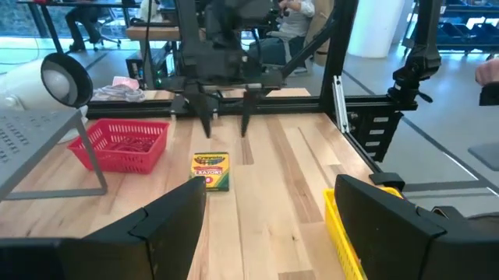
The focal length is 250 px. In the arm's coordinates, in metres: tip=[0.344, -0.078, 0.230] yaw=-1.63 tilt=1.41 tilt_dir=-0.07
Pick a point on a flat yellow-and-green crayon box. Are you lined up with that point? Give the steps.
Flat yellow-and-green crayon box: pixel (210, 169)
Spot straight below the gripper: below the image
Offset right in the image ~ -0.081 m
Offset up in the image ~ 0.306 m
Image right, in the arm's axes = (cos(yaw), sin(yaw)) = (cos(-1.63), sin(-1.63)) = (-0.059, -0.998)
Image up, in the arm's axes = (-sin(yaw), cos(yaw)) = (0.998, -0.059)
Move = offset right * image right + offset up * image up = -0.081 * (-0.059, -0.998) + 0.306 * (0.998, -0.059) = (0.310, 0.063) m
Target = tip + move = (0.344, -0.078) + (0.310, 0.063) = (0.654, -0.015) m
Length of the move = sqrt(0.310**2 + 0.063**2) = 0.316 m
Lined up (within 0.02 m)? 0.316 >= 0.02, so no
